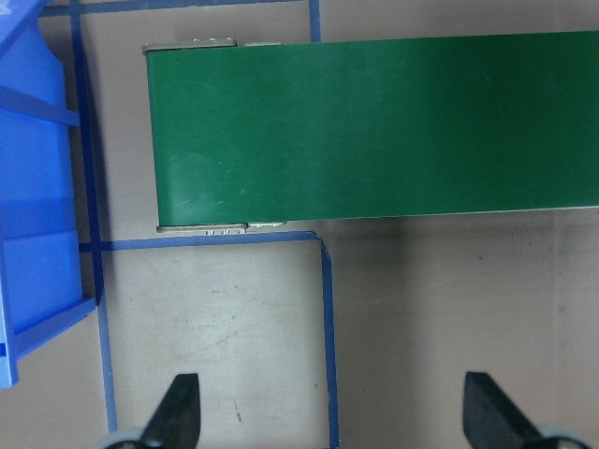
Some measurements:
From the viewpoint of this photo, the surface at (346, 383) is 46.5 centimeters away.
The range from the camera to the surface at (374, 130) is 37.4 centimeters.
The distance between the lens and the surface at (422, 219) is 44.8 centimeters.
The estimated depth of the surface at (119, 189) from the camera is 44.8 centimeters.
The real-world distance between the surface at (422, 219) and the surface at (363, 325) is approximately 12.8 centimeters.
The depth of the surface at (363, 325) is 45.9 centimeters.
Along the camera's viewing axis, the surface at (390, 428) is 46.9 centimeters out.
